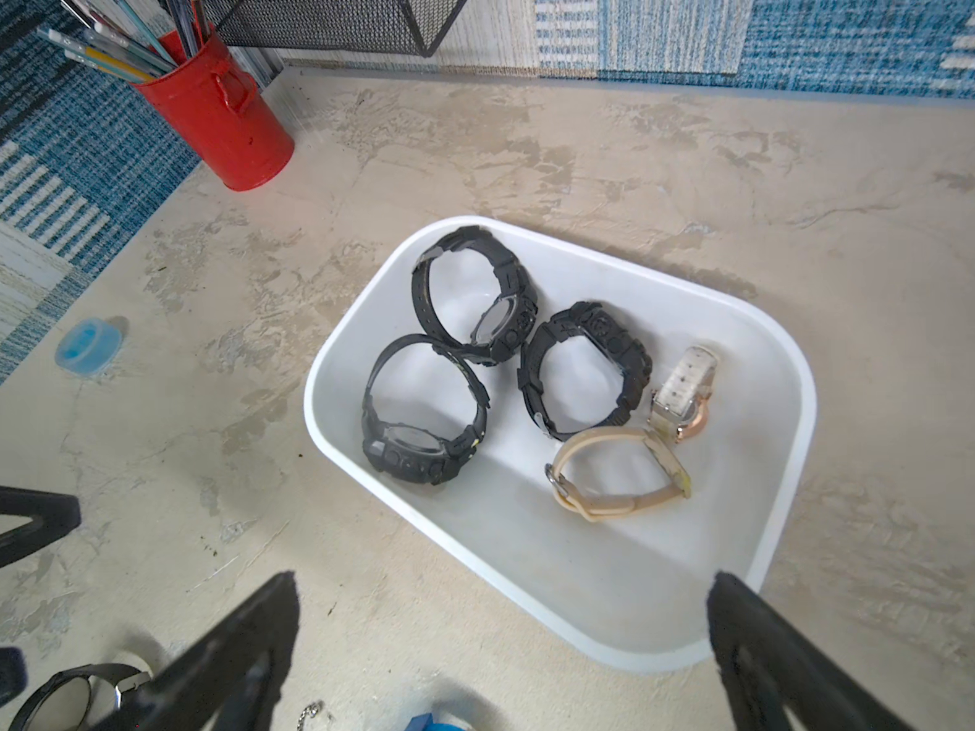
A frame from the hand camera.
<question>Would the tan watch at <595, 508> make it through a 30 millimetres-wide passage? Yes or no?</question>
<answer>No.</answer>
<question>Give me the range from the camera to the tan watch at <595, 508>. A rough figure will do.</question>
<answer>Around 23 centimetres.</answer>
